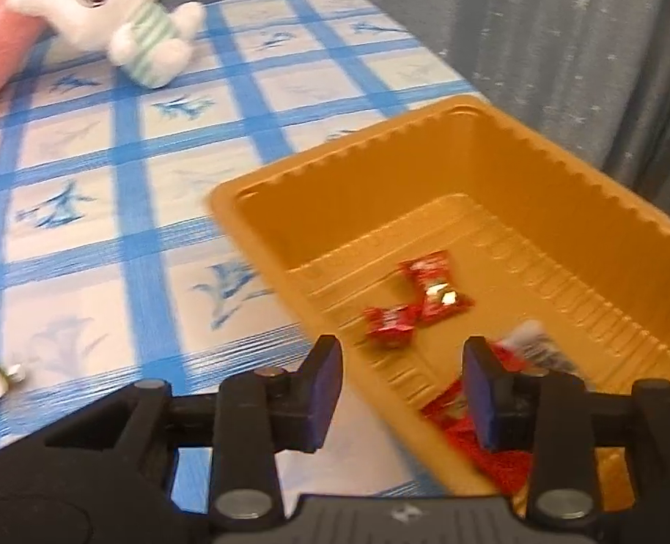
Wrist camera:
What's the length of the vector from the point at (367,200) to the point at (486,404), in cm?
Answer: about 26.5cm
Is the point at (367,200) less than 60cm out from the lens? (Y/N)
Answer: Y
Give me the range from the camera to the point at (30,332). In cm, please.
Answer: about 30.8cm
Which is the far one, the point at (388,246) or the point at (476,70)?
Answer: the point at (476,70)
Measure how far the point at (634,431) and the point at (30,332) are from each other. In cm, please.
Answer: about 33.3cm
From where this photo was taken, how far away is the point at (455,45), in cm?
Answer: about 92.1cm
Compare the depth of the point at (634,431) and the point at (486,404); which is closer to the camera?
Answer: the point at (634,431)
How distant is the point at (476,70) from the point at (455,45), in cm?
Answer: about 17.3cm
